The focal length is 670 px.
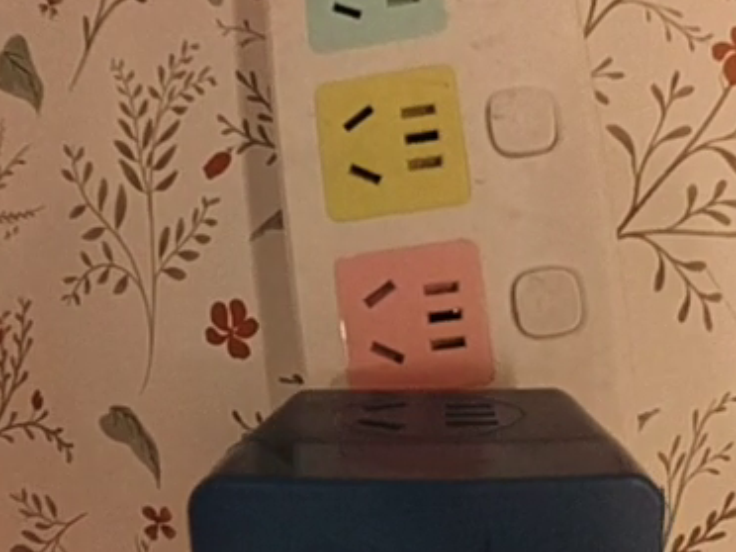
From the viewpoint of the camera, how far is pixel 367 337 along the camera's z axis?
0.156m

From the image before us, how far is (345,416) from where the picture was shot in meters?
0.110

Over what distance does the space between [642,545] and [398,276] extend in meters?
0.094

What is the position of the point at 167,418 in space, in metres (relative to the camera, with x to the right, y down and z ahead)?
(-0.062, 0.043, 0.197)

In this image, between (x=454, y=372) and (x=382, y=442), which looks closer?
(x=382, y=442)

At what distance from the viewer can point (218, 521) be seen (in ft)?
0.249

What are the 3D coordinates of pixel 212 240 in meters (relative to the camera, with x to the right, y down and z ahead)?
(-0.046, -0.010, 0.195)

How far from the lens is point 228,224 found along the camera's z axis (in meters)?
0.194

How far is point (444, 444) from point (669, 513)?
11.9 centimetres

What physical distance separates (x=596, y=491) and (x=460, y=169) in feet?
0.313

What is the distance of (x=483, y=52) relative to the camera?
5.98 inches

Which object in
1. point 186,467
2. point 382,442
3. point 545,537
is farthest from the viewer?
point 186,467

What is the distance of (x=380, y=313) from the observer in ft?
0.511

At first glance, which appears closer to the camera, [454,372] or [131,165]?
[454,372]

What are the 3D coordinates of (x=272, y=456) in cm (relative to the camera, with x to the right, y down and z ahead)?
(-1.3, 2.3, 8.5)

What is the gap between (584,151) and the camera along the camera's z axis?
14.8 centimetres

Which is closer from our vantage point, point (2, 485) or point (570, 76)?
point (570, 76)

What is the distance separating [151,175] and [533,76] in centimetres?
11.7

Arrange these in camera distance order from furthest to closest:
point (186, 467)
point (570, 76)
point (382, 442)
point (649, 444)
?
1. point (186, 467)
2. point (649, 444)
3. point (570, 76)
4. point (382, 442)

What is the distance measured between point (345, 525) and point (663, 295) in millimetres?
131

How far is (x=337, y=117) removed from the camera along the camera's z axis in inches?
6.22

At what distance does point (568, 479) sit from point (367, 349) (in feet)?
0.289

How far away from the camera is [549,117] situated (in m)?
0.149
